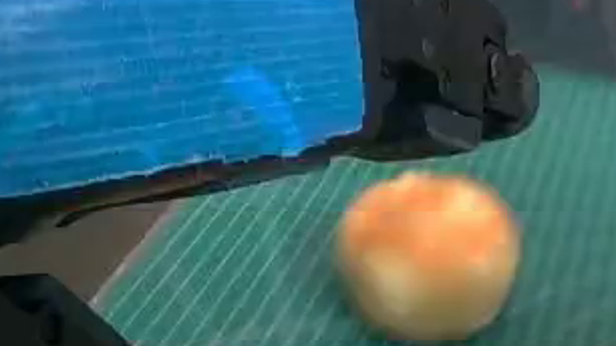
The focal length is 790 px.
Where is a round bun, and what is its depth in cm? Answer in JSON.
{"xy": [425, 246], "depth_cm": 31.6}
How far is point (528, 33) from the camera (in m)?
1.53
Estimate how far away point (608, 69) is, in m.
1.55
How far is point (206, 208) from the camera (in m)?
0.40
